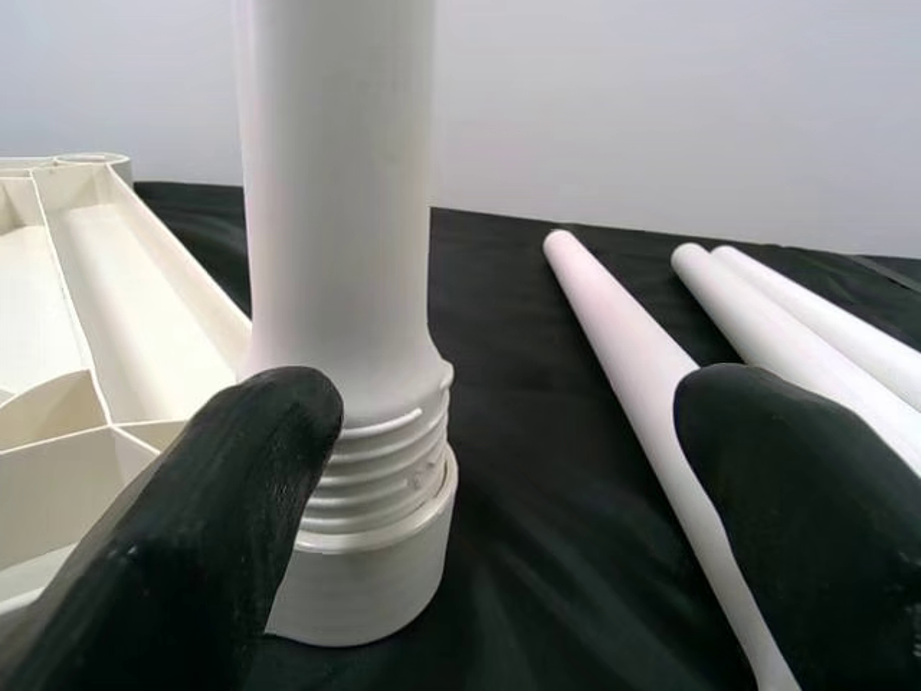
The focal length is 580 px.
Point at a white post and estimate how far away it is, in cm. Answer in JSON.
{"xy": [334, 78], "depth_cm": 9.1}
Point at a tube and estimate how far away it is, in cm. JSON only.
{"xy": [628, 341], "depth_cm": 23.9}
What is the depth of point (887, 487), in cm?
6.1
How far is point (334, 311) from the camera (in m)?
0.105
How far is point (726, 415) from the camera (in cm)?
8.4
